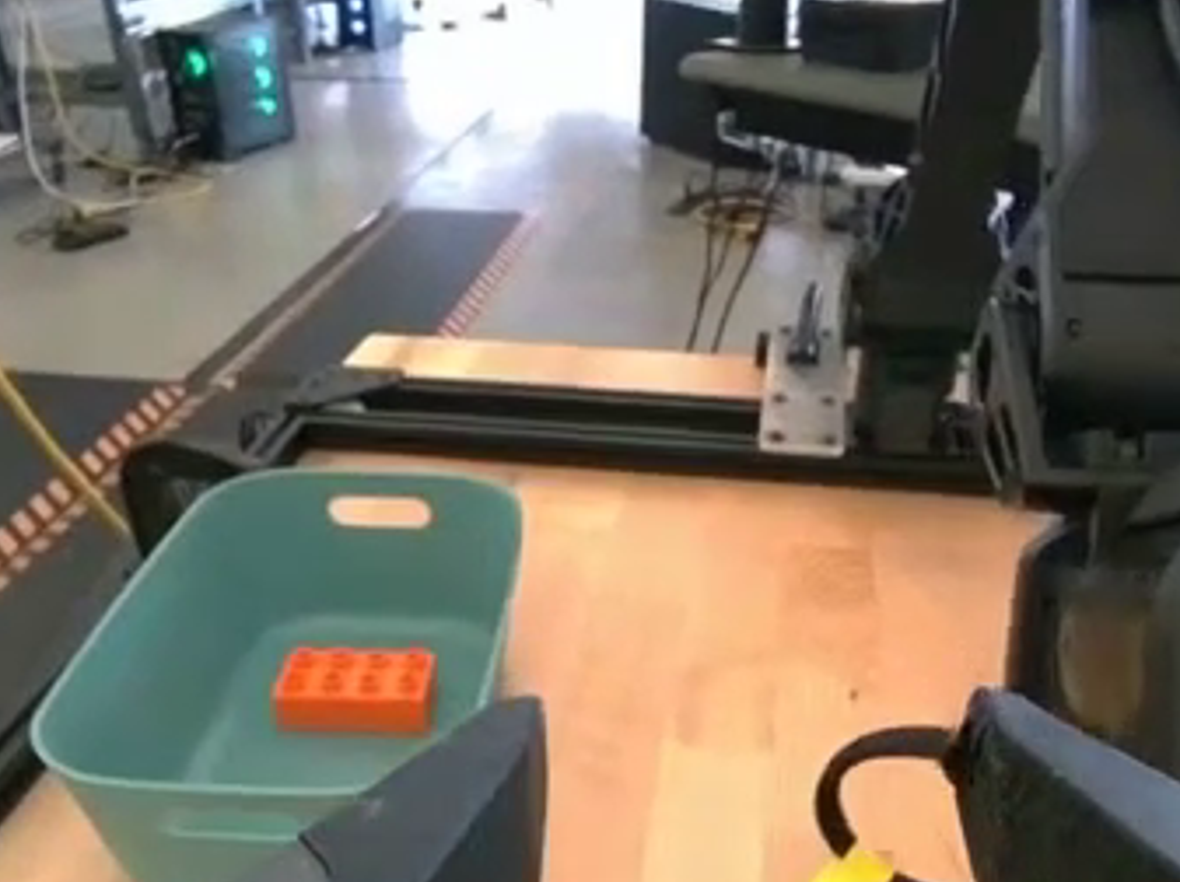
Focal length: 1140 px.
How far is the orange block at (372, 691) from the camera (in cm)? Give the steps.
True size ~ 6.8 cm
Edges: (274, 691), (432, 691)
Size in the image = 432 - 274 = 158 px
Distance = focal length * true size / size in the image = 1140 * 6.8 / 158 = 49.1 cm
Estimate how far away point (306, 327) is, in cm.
315.3
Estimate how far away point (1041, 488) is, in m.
0.24
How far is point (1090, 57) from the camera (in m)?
0.27
